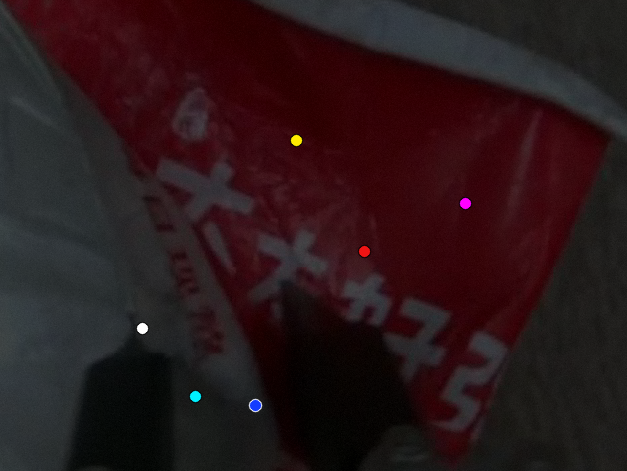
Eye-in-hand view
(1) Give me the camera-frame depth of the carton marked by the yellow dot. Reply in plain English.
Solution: Roughly 12.7 centimeters from the viewpoint.
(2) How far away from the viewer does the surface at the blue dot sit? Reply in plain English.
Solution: 11.9 centimeters from the camera.
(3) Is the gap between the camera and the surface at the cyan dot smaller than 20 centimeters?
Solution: Yes.
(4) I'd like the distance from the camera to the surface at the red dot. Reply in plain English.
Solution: Approximately 12.7 centimeters.
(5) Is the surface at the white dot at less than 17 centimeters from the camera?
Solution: Yes.
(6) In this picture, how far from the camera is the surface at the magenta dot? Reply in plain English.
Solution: Its depth is about 13.0 centimeters.
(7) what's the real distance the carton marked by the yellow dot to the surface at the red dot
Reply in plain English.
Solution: Approximately 2.0 centimeters.
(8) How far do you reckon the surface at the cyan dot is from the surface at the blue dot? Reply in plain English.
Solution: Close to 1.1 centimeters.
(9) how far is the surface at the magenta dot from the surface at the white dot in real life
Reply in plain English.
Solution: I'd say 6.2 centimeters.
